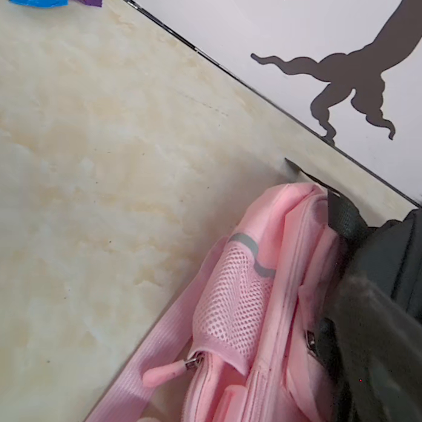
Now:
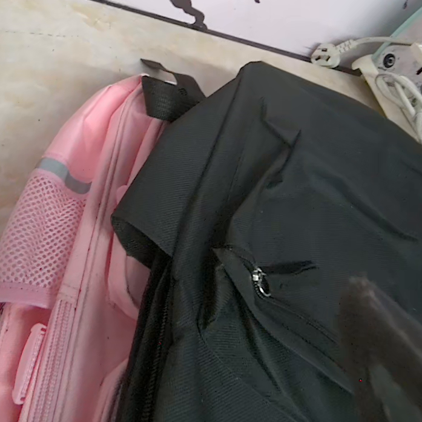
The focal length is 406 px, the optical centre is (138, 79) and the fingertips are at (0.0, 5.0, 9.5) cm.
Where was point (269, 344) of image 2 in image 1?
out of view
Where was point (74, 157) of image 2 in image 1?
[261, 241]
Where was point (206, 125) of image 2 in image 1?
[388, 260]
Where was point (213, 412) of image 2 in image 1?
out of view
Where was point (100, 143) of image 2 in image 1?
[279, 235]
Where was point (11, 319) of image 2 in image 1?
[212, 372]
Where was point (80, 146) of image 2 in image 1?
[265, 232]
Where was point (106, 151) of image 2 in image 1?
[290, 247]
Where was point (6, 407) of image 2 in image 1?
out of view
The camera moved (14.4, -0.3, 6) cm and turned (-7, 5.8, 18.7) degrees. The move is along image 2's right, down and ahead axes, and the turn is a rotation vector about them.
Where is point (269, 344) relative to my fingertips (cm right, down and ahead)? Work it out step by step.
Match in image 1: out of view, so can't triangulate
Depth by eye ≈ 22.7 cm
Right of the camera ≈ 7.3 cm
Down from the camera ≈ 13.9 cm
From the fingertips = (right, down, depth) - fingertips = (7.3, 13.9, 22.7) - (0.0, 5.0, 9.5) = (7.3, 8.9, 13.2) cm
If I closed now, would that point be between the fingertips? no
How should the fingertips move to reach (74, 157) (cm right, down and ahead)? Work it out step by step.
Match in image 1: (261, 241)
Lens distortion: small
Without the rotation = (261, 241) rotated by (7, -5.8, -18.7) degrees = (249, 145)
Disparity in x = 249 - 74 = 175 px
Pixels from centre = 249 - 138 = 111 px
Depth = (focal length * move right - pixels from centre * move ahead) / disparity = (406 * 14.4 - 111 * 6) / 175 = (5846.4 - 666) / 175 = 5180.4 / 175 = 29.6 cm
Right of the camera ≈ -4.7 cm
Down from the camera ≈ 5.3 cm
From the fingertips = (right, down, depth) - fingertips = (-4.7, 5.3, 29.6) - (0.0, 5.0, 9.5) = (-4.7, 0.3, 20.1) cm
If I closed now, would that point be between the fingertips? no
